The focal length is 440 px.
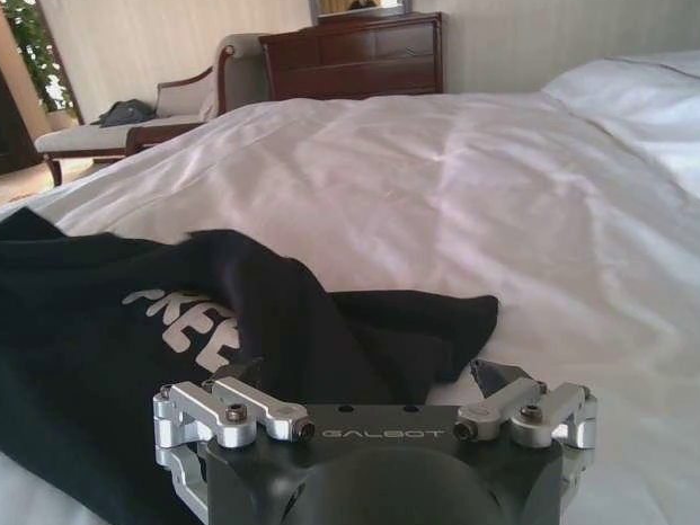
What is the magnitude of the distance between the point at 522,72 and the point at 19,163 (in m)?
4.546

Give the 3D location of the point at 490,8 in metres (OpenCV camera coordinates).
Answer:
(0.905, -1.635, 2.832)

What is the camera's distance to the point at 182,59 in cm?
348.4

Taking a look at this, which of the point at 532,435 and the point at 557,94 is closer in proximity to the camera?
the point at 532,435

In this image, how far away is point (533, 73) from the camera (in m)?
2.932

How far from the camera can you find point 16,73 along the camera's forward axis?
4.147 metres

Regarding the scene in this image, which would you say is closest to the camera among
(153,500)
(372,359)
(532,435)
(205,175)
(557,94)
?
(532,435)

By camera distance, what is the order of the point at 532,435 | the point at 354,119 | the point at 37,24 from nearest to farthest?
the point at 532,435 → the point at 354,119 → the point at 37,24

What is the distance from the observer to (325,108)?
1.252m

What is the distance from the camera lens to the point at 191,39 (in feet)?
11.145

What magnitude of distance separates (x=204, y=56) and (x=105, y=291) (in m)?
3.613

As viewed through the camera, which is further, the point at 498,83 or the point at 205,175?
the point at 498,83

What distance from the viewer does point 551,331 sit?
0.297m

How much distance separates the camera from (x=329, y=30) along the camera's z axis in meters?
2.701

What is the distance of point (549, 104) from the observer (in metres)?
1.042

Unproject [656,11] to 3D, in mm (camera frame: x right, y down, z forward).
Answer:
(1820, -1491, 2630)

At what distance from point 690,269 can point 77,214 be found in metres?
0.703

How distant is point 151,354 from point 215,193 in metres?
0.360

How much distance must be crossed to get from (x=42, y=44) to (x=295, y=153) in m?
4.869

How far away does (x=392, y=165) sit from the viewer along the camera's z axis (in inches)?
26.37

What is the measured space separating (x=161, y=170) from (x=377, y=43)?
88.62 inches

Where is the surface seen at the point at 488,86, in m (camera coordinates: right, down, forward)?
(0.936, -1.193, 2.983)

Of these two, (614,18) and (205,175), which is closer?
(205,175)
